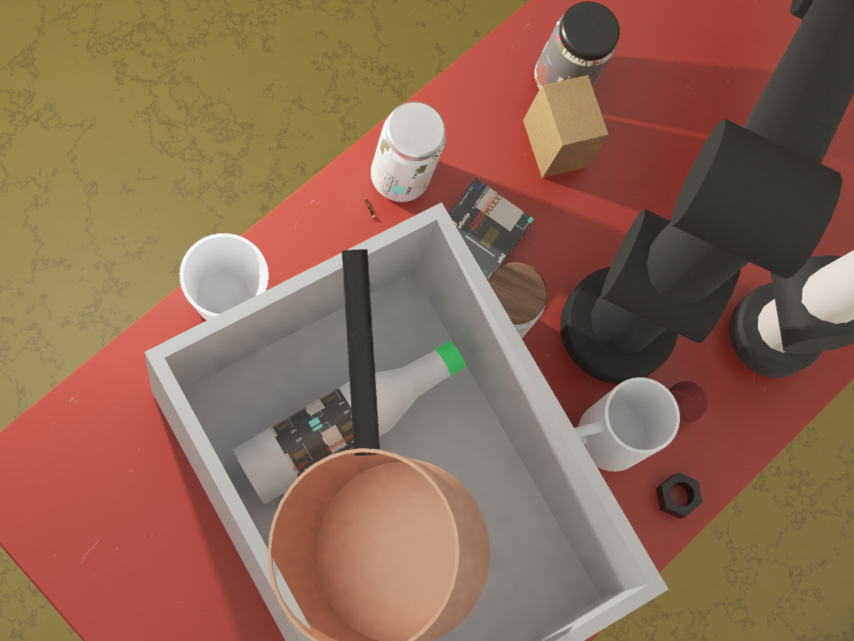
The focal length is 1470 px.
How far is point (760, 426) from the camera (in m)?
1.511
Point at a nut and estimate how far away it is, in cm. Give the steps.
Pixel: (690, 491)
Edges: (661, 510), (697, 480)
Span in pixels = sqrt((697 - 661)^2 + (510 - 480)^2) = 47 px
Real span: about 4.8 cm
Distance = focal length * real span / span in pixels = 1470 * 4.8 / 47 = 150.1 cm
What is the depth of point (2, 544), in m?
1.376
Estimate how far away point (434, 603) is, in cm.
127.9
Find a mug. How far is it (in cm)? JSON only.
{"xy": [632, 421], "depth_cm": 148.9}
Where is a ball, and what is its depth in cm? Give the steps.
Pixel: (690, 401)
Edges: (684, 381), (697, 420)
Span in pixels = sqrt((697 - 684)^2 + (420 - 381)^2) = 41 px
Real span: about 4.1 cm
Distance = focal length * real span / span in pixels = 1470 * 4.1 / 41 = 147.0 cm
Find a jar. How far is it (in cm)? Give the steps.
Pixel: (408, 151)
Edges: (379, 141), (437, 161)
Span in pixels = sqrt((437 - 379)^2 + (161 - 141)^2) = 61 px
Real span: about 5.9 cm
Distance = focal length * real span / span in pixels = 1470 * 5.9 / 61 = 142.2 cm
